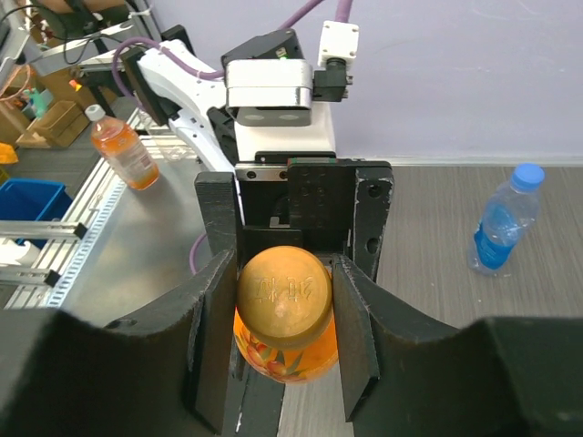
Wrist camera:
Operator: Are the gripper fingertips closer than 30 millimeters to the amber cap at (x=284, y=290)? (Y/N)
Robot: Y
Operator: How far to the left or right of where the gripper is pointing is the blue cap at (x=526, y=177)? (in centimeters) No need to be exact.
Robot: 28 centimeters right
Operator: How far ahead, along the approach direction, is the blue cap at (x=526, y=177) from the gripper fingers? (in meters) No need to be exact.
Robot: About 0.22 meters
